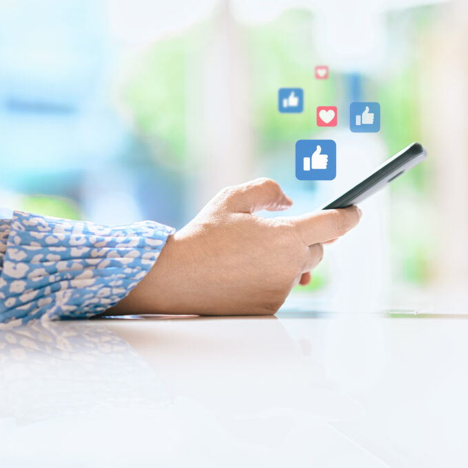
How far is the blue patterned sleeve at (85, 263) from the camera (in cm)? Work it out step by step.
Edges: (3, 263), (155, 263)
Real size: about 10.4 cm
Size in pixels = 155 - 3 = 152 px
Focal length: about 1660 px
Depth = focal length * real size / size in pixels = 1660 * 10.4 / 152 = 113.6 cm
